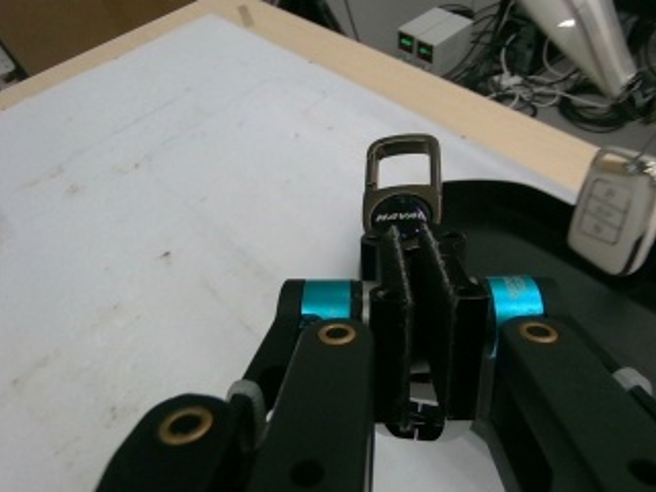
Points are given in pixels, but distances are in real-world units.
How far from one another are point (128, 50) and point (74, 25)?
4.317ft

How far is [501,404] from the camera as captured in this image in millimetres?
73

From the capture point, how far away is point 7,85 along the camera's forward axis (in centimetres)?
162.7

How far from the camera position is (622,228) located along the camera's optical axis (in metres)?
0.202

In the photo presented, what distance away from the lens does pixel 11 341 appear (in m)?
0.308

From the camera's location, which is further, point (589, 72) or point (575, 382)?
point (589, 72)

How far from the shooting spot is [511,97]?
1.320 meters

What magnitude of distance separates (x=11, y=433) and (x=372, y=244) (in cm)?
27.5

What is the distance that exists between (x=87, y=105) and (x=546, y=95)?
128.7 centimetres

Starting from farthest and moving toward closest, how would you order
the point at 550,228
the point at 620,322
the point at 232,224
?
the point at 232,224 → the point at 550,228 → the point at 620,322

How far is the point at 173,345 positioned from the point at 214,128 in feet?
0.716

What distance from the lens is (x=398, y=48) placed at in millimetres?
1434

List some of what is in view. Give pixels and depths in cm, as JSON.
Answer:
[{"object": "white car key fob", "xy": [618, 210], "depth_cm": 20.0}]

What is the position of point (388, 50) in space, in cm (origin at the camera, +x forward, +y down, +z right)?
(156.9, -69.7, 21.7)

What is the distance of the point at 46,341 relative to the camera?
0.999 feet

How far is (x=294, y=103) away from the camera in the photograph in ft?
1.421

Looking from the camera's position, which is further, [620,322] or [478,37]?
[478,37]

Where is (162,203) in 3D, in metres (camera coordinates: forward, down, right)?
(0.371, -0.034, -0.133)
